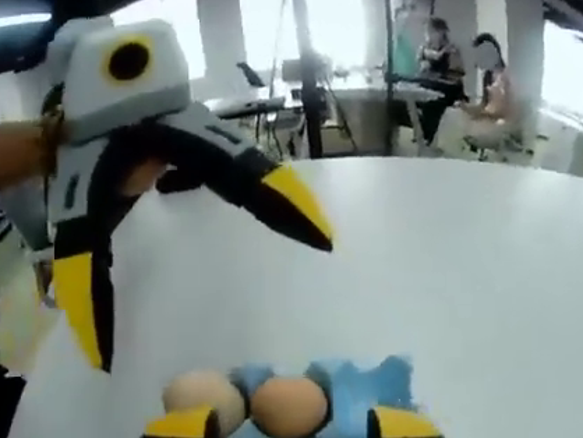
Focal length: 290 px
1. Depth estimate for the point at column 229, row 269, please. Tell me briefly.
The camera sees the point at column 229, row 269 at a depth of 0.29 meters.
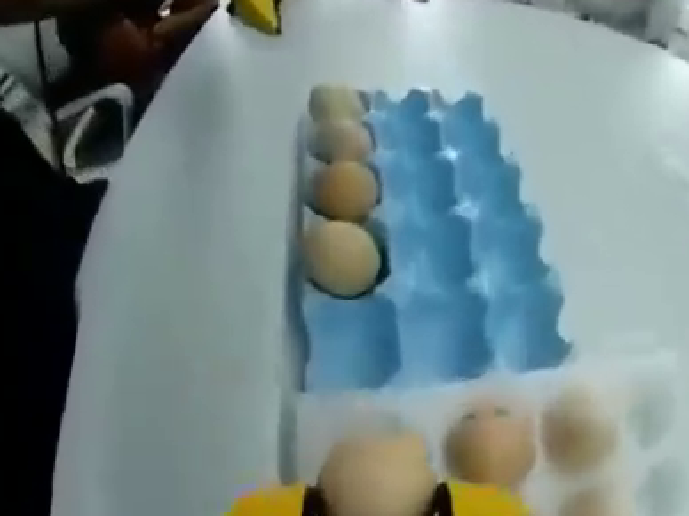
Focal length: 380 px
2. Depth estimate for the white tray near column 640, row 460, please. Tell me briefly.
The camera sees the white tray near column 640, row 460 at a depth of 0.13 meters.
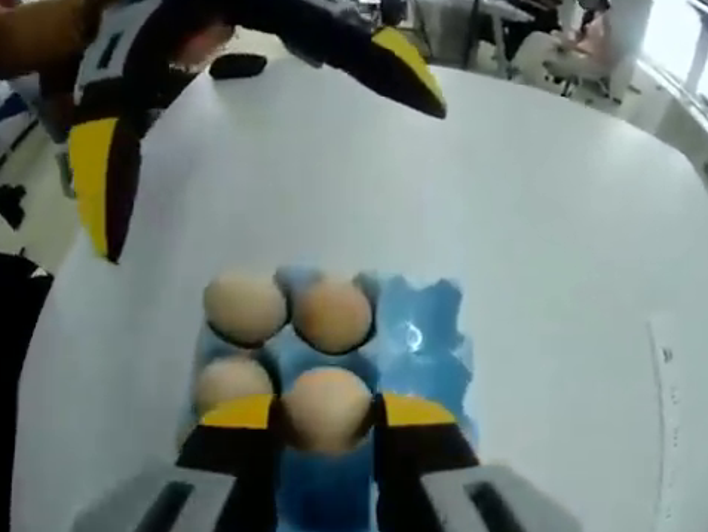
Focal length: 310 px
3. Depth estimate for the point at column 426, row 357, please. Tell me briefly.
The camera sees the point at column 426, row 357 at a depth of 0.16 meters.
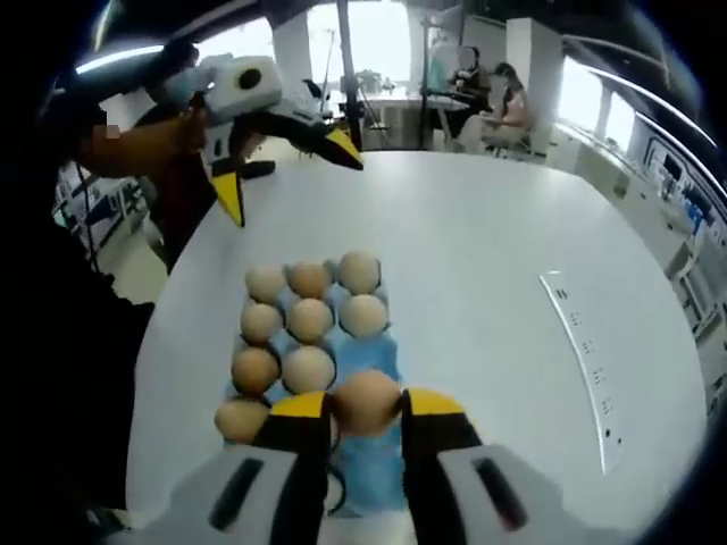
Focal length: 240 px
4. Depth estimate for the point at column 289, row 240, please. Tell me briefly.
The camera sees the point at column 289, row 240 at a depth of 0.33 meters.
